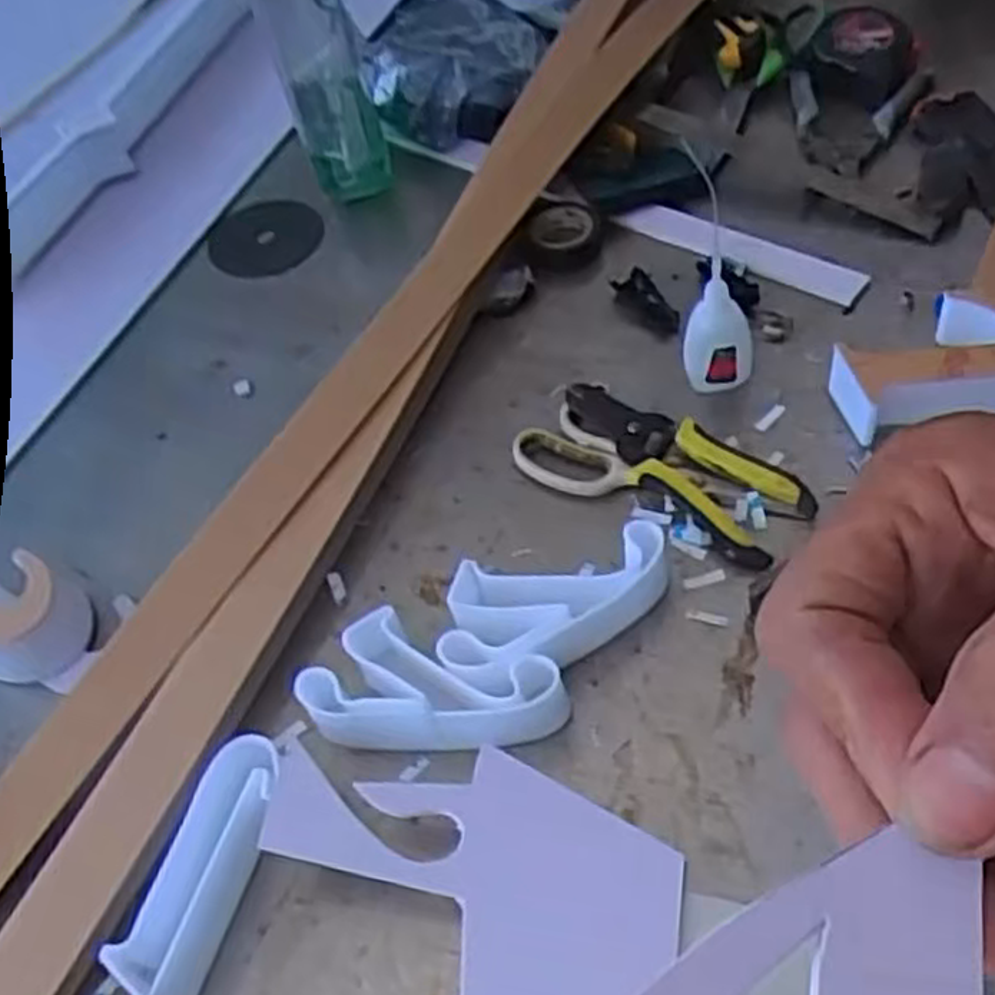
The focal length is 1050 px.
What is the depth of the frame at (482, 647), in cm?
58.0
